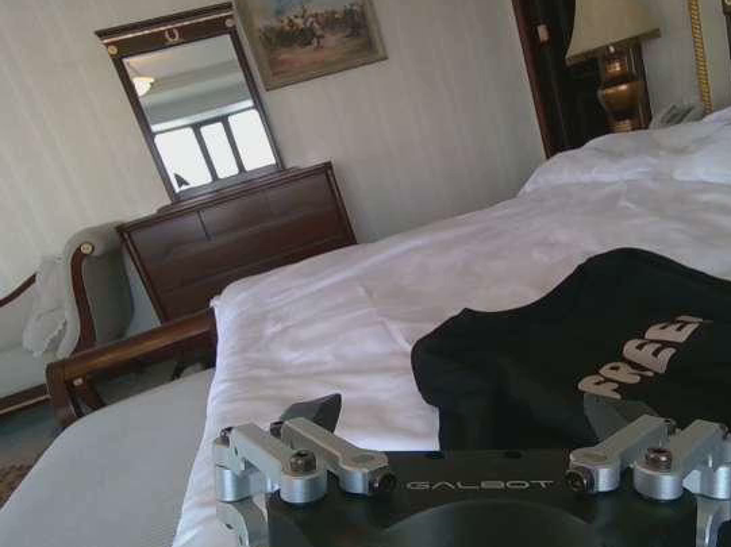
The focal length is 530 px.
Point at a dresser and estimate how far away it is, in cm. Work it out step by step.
Pixel: (268, 222)
Edge pixels: (140, 275), (339, 195)
Size in pixels = √((339 − 140)² + (275 − 195)²) = 214 px
Physical size ≈ 113.9 cm
Depth = focal length × physical size / size in pixels = 530 × 113.9 / 214 = 282.1 cm
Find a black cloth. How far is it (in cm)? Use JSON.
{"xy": [638, 326], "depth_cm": 61.5}
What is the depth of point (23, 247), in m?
3.029
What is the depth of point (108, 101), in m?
3.014
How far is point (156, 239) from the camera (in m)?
2.790
